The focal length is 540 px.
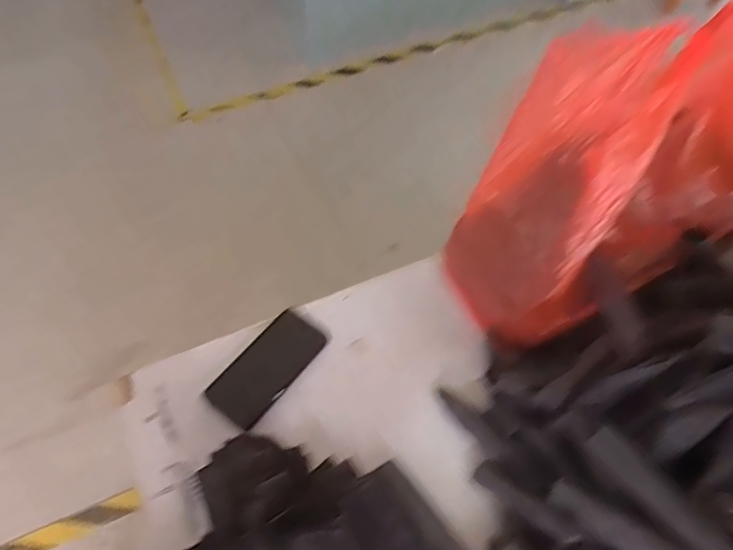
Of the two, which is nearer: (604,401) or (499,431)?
(604,401)

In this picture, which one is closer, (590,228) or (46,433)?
(590,228)

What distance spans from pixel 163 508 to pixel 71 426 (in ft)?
1.084

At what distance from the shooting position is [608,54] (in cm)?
51.8

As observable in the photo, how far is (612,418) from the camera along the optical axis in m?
0.575

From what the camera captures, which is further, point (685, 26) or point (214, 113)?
point (214, 113)

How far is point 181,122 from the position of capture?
237.8 centimetres

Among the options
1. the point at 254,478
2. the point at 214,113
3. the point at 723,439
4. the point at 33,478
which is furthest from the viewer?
the point at 214,113

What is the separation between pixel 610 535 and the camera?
49.3 centimetres

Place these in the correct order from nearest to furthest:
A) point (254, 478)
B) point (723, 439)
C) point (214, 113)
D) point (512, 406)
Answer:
point (723, 439) < point (254, 478) < point (512, 406) < point (214, 113)

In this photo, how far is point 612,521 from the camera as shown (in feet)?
1.625

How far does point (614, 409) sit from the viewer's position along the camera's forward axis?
22.60 inches

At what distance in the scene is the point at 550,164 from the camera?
1.952ft

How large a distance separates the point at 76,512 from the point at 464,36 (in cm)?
239.9

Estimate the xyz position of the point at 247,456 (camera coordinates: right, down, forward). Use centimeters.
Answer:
(-12.5, 19.1, 56.8)

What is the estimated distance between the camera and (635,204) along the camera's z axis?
64.5cm

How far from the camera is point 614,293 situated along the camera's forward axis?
0.636 meters

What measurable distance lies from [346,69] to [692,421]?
2.265 m

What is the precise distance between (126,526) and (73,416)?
0.338 m

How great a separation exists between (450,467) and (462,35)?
2360 mm

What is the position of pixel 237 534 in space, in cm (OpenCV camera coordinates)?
(-12.4, 24.8, 51.8)

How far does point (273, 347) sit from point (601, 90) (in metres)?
0.482

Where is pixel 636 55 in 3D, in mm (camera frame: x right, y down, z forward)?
(257, -209, 515)
